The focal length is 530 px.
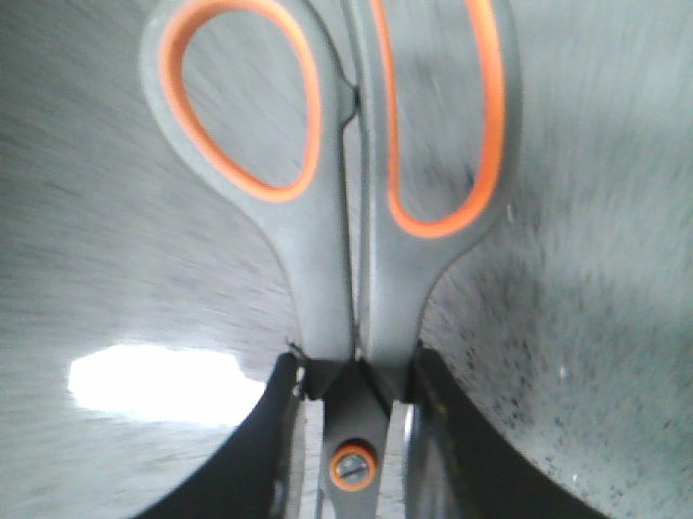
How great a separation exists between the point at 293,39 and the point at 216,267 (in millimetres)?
123

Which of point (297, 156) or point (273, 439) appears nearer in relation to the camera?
point (273, 439)

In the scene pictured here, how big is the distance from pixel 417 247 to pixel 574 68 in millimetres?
142

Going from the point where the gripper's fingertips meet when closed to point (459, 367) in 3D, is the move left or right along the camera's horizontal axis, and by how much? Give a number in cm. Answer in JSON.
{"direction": "right", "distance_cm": 4.2}

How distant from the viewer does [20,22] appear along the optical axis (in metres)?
0.212

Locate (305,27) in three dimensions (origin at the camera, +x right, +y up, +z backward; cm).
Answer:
(-0.9, 4.2, -10.2)

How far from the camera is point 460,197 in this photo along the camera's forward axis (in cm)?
20.8

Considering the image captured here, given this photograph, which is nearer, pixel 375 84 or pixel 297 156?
pixel 375 84

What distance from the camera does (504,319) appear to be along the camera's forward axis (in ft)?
0.679

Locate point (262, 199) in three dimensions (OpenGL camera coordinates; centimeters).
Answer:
(-1.8, 1.0, -10.8)

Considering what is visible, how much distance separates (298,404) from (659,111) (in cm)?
19.1

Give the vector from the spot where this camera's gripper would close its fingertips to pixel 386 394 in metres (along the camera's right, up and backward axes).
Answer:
(0.007, -0.001, -0.002)

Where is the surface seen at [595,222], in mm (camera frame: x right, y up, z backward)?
(96, 10, -209)

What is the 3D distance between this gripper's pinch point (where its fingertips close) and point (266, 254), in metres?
0.102

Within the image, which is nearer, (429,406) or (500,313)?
(429,406)

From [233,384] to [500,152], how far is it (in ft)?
0.469

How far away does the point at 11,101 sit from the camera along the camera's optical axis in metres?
0.212

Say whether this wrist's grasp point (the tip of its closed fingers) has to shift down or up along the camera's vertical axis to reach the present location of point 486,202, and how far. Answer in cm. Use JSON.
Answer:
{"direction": "up", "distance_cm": 4.2}

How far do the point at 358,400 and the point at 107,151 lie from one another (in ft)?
0.498

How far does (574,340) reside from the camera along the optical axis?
0.206 meters

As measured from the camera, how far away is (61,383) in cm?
20.7

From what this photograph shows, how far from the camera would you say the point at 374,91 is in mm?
105

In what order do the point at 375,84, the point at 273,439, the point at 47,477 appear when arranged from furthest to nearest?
1. the point at 47,477
2. the point at 375,84
3. the point at 273,439

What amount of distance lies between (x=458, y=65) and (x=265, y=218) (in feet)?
0.442

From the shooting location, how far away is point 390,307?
11.4 centimetres

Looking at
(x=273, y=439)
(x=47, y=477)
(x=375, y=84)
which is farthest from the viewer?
(x=47, y=477)

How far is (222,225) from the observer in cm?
20.9
